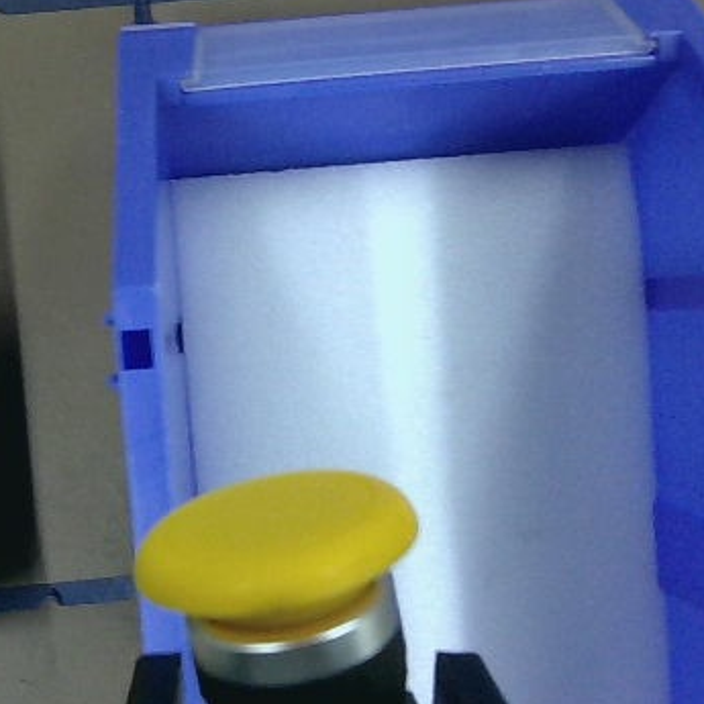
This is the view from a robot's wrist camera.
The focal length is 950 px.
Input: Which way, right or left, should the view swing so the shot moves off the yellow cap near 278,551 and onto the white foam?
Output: right
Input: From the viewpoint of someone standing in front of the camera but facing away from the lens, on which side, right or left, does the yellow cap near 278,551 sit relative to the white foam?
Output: left
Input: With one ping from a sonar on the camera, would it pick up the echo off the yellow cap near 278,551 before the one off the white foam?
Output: yes
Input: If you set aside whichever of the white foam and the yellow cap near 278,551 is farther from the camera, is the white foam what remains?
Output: no
